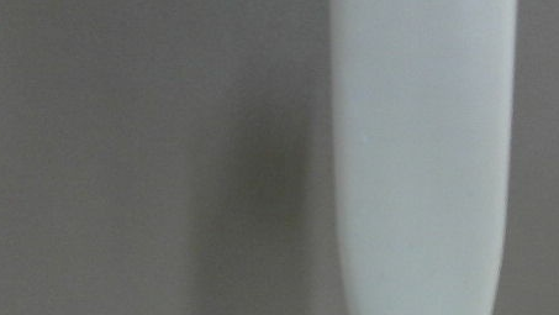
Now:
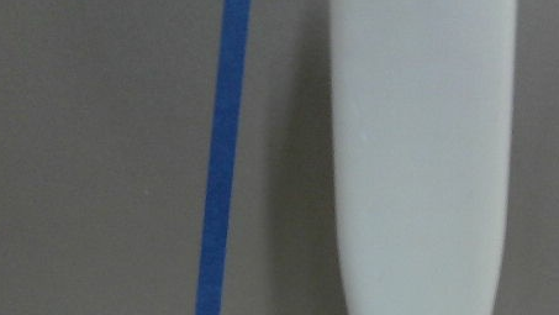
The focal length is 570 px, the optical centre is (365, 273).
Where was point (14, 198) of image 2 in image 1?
[283, 133]
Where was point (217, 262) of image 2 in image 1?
hidden
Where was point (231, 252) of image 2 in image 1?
hidden
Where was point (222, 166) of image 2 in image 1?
hidden
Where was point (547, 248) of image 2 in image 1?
out of view
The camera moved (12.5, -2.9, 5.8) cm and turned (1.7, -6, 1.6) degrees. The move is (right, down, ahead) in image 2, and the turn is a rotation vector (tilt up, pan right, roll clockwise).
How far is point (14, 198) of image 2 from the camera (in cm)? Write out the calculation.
Same point in image 1: (283, 133)
Lens distortion: small
Corrected for the turn = (283, 133) rotated by (-1.7, 6, -1.6) degrees = (340, 154)
Shift in x = 340 − 14 = 326 px
Pixels from centre = 340 − 365 = -25 px
Depth = (focal length × move right − pixels from centre × move ahead) / shift = (570 × 12.5 − (-25) × 5.8) / 326 = (7125 − (-145)) / 326 = 7270 / 326 = 22.3 cm
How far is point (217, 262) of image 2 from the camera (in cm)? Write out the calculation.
Same point in image 1: hidden, so can't triangulate
Depth ≈ 23.2 cm
